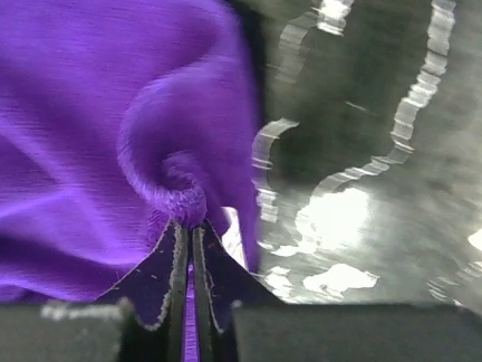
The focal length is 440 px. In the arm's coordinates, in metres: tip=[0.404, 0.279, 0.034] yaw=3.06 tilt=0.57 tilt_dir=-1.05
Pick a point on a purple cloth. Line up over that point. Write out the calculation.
Purple cloth: pixel (65, 93)
Going straight down, the gripper lands at: (209, 200)
Gap right in the image ≈ -0.052 m
Gap up in the image ≈ 0.040 m
Image right, in the arm's axes = (cos(yaw), sin(yaw)) = (cos(3.06), sin(3.06)) = (-0.997, 0.082)
Image up, in the arm's axes = (-sin(yaw), cos(yaw)) = (-0.082, -0.997)
Move = gap right × image right + gap up × image up = -0.052 × (-0.997, 0.082) + 0.040 × (-0.082, -0.997) = (0.049, -0.044) m
Target = tip + move = (0.404, 0.279) + (0.049, -0.044) = (0.453, 0.235) m
Length of the move = √(0.049² + (-0.044)²) = 0.066 m
Already lined up (within 0.02 m)? 0.066 ≥ 0.02, so no
